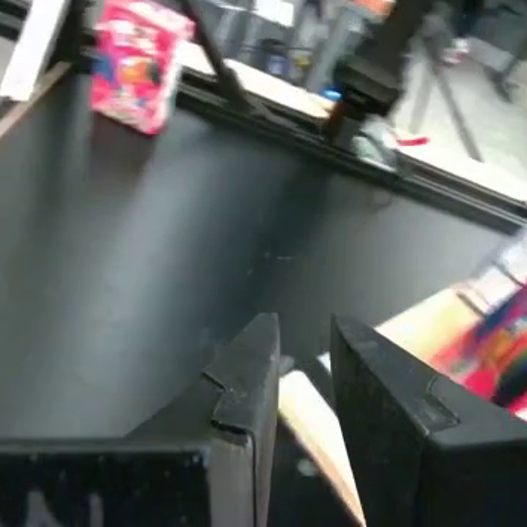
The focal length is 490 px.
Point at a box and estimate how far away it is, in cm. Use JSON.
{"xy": [143, 33], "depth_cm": 47.1}
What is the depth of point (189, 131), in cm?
57.7
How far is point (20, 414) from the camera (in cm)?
30.0
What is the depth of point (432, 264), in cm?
57.8
